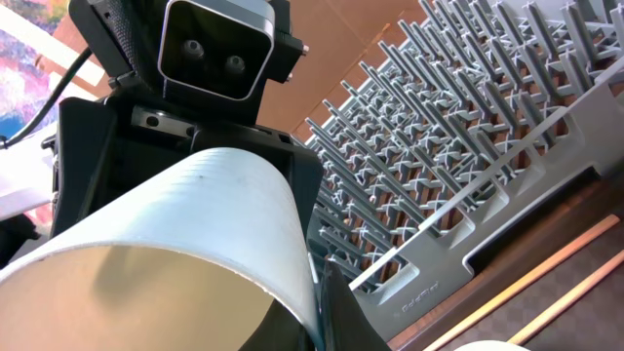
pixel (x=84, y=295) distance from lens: 10 cm.
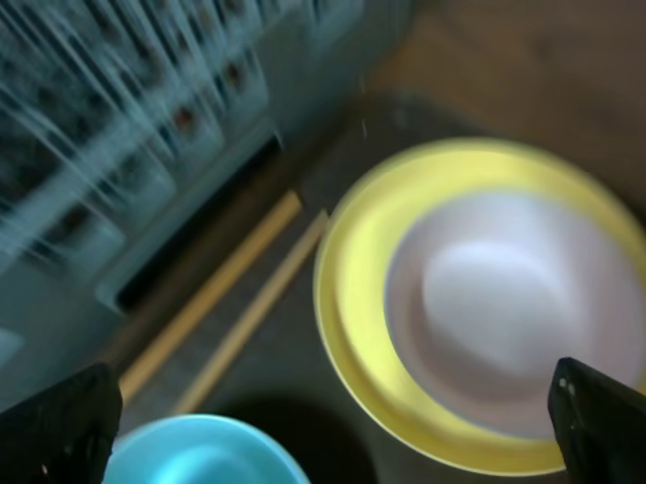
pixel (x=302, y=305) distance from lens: 27 cm.
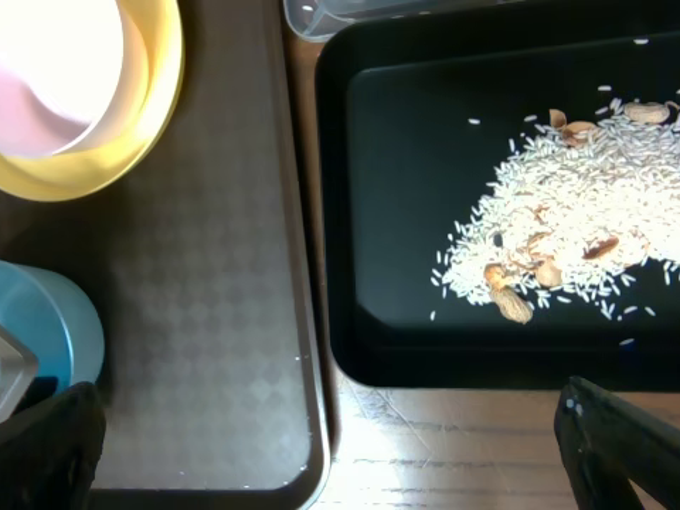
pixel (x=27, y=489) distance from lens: 8 cm.
